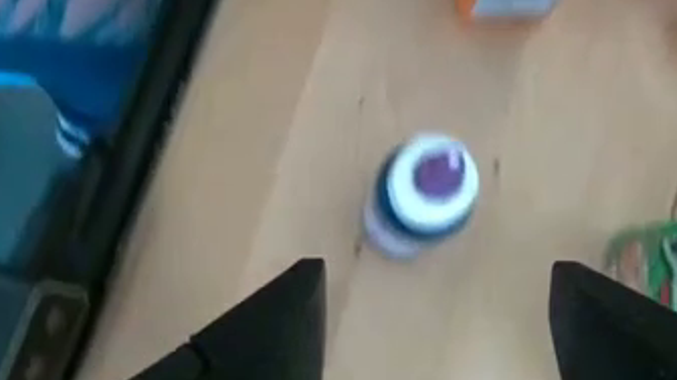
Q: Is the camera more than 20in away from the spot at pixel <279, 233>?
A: no
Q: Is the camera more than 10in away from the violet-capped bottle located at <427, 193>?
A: no
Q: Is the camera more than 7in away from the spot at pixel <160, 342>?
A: yes
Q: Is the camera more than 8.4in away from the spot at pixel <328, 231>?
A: yes
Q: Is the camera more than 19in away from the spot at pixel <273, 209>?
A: no
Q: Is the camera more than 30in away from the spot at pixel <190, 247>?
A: no
